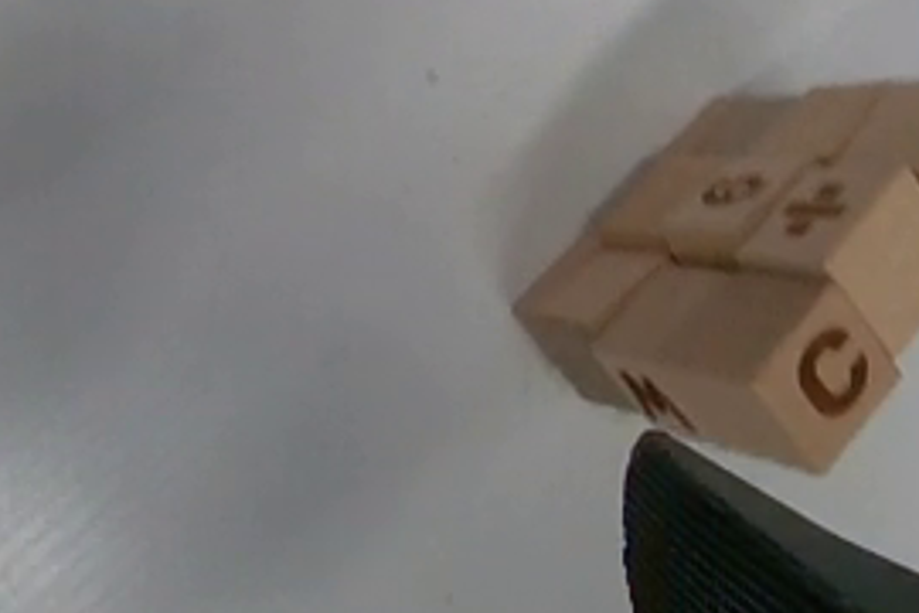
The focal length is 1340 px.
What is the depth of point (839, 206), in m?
0.286
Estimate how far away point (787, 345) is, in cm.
27.1
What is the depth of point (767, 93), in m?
0.391
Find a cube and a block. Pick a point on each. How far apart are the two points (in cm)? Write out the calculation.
Cube: pixel (770, 366), depth ≈ 27.0 cm
Block: pixel (859, 226), depth ≈ 27.6 cm
Offset in the image plane ≈ 3.5 cm
Depth offset = 27.6 - 27.0 = 0.6 cm
Total distance = √(offset in the image plane² + depth offset²) = √(3.5² + 0.6²) = 3.6 cm
